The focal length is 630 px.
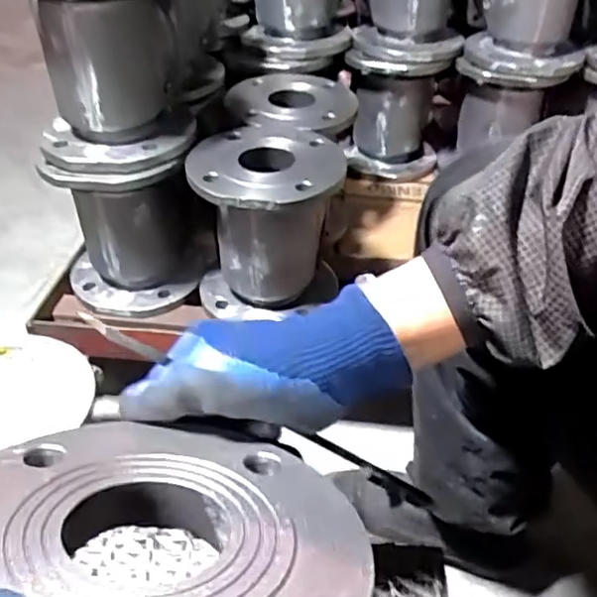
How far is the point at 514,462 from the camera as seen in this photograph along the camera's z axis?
51.0 cm

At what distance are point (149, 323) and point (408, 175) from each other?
545mm

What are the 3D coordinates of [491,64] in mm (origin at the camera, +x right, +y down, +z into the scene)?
(290, -351, 939)

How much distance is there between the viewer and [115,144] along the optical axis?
0.685 meters

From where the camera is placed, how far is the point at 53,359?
584 millimetres

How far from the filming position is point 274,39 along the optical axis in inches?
38.57

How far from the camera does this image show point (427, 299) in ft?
1.028

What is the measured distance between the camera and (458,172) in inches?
41.52

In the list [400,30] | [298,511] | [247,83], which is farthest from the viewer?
[400,30]

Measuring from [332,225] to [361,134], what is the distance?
235mm

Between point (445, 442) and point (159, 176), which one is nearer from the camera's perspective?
point (445, 442)

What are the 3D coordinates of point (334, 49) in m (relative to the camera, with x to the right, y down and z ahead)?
(0.056, -0.388, 0.972)

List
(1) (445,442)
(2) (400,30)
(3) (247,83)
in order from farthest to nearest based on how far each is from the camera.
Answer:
(2) (400,30) → (3) (247,83) → (1) (445,442)

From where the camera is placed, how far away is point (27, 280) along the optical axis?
1.047 metres

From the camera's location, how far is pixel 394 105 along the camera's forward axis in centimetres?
101.2

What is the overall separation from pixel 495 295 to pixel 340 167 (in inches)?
16.55

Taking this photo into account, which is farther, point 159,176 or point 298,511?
point 159,176

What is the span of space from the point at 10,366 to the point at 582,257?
490mm

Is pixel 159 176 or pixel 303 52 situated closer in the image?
pixel 159 176

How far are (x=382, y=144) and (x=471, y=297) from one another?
0.815 metres

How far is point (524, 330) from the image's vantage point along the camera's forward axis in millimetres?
302

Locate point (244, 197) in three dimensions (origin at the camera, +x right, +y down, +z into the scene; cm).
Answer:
(-5.7, -10.6, 65.7)

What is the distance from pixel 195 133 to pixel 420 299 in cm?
49.6
